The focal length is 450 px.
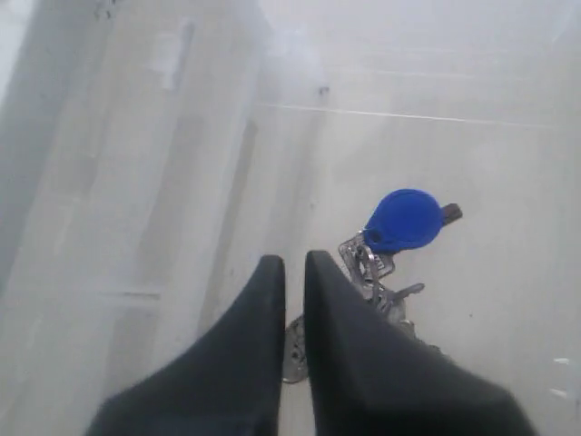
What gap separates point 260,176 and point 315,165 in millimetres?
43

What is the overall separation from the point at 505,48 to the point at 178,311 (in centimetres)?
29.9

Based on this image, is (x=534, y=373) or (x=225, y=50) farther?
(x=225, y=50)

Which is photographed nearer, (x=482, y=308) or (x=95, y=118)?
(x=482, y=308)

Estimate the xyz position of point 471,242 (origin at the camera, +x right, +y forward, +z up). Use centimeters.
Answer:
(11.6, 28.5, -2.9)

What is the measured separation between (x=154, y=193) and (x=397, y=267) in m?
0.203

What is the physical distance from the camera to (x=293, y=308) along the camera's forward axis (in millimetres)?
306

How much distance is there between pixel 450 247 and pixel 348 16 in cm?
19.8

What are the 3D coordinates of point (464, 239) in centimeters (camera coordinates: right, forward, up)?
(11.2, 28.7, -2.7)

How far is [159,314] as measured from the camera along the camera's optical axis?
1.108 feet

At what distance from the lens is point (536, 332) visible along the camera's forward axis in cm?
26.2

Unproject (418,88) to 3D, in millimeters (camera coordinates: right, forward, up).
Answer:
(94, 324, 79)

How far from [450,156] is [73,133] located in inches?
13.02

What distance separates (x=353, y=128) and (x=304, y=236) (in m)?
0.088

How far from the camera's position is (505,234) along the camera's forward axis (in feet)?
0.921

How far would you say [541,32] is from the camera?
1.007ft

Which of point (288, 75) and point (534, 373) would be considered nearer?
point (534, 373)

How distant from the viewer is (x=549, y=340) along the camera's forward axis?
25.9 centimetres

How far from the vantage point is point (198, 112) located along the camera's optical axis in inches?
14.92

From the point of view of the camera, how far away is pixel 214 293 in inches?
12.93

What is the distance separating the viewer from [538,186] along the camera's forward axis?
282 mm
